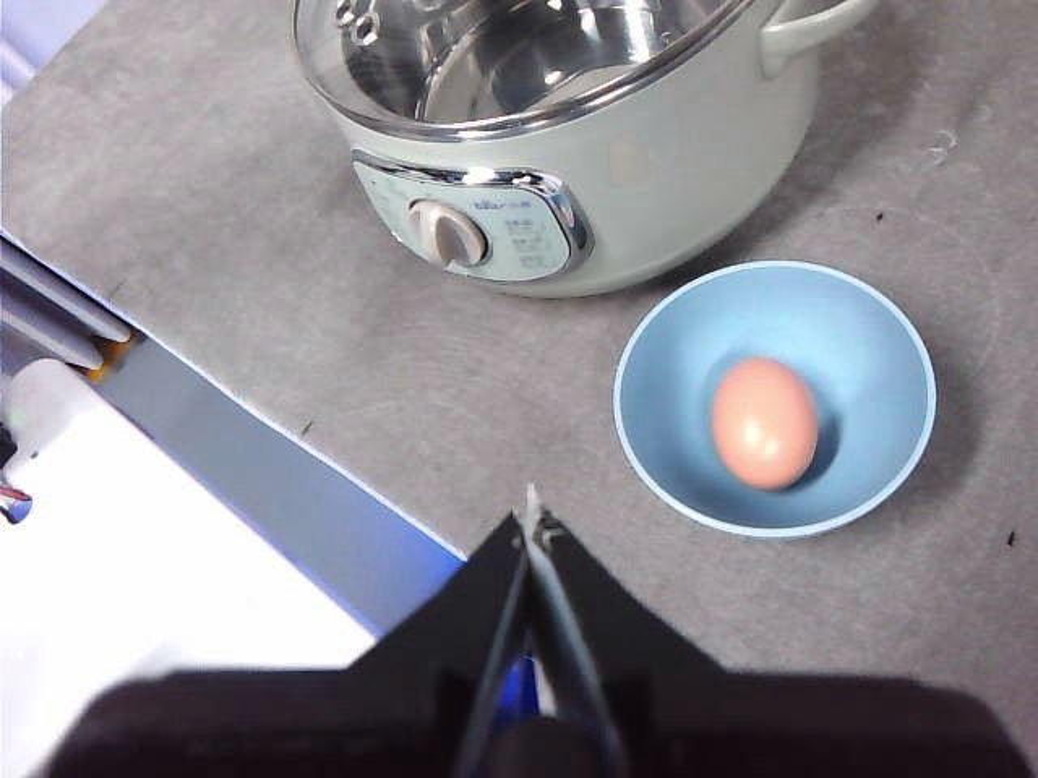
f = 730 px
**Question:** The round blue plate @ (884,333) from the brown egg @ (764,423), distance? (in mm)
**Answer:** about 59 mm

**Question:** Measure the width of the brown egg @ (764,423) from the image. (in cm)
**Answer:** about 4.3 cm

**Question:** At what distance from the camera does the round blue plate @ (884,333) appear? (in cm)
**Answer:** about 29.5 cm

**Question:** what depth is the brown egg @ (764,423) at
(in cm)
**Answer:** about 30.2 cm

